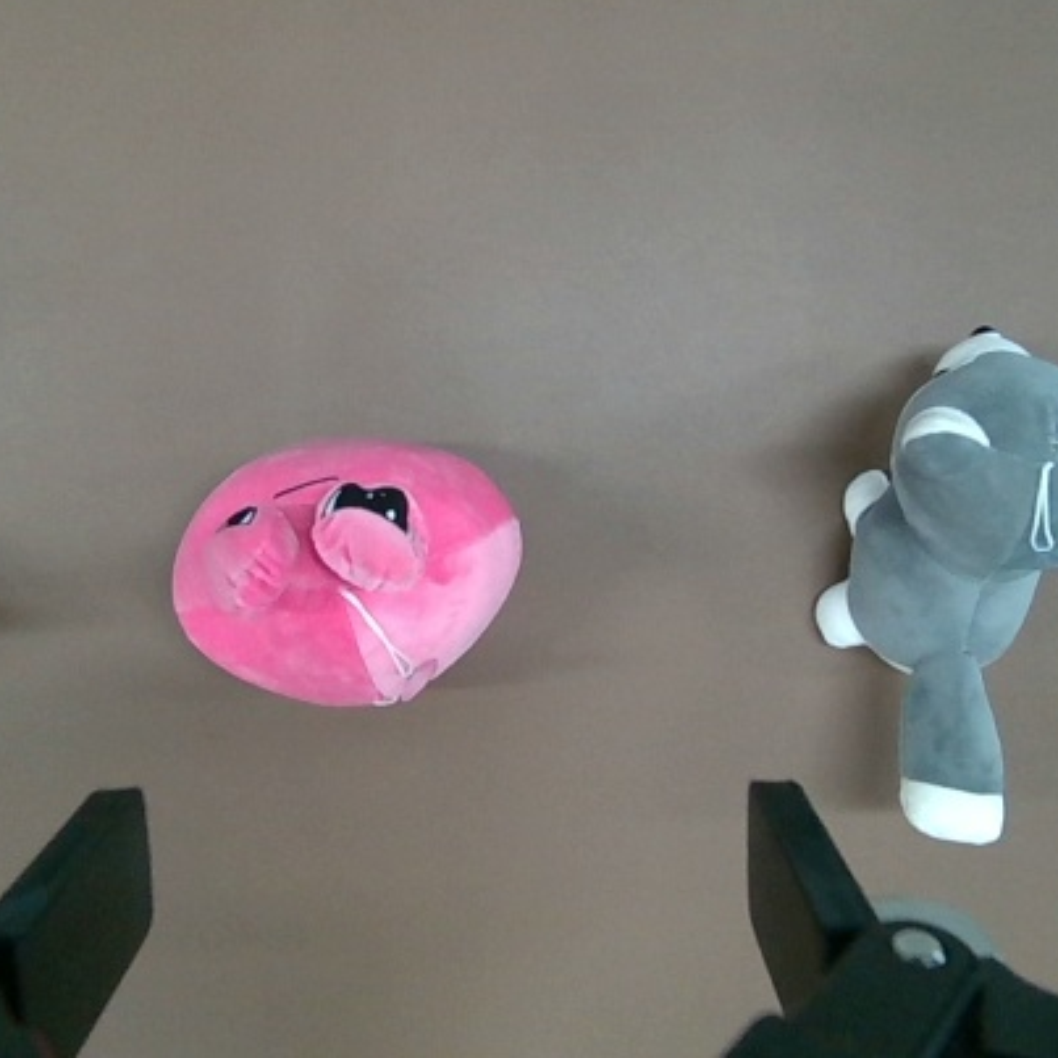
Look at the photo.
Q1. I'm about to grab the pink toy @ (350, 576). How wide is it in centimetres? Tell me briefly.
A1. Something like 18.3 centimeters.

Q2. The pink toy @ (350, 576) — depth in centimetres? Tell me briefly.
A2. Somewhere near 46.6 centimeters.

Q3. Range to the husky @ (983, 560) in centimetres? Tell me briefly.
A3. Close to 52.1 centimeters.

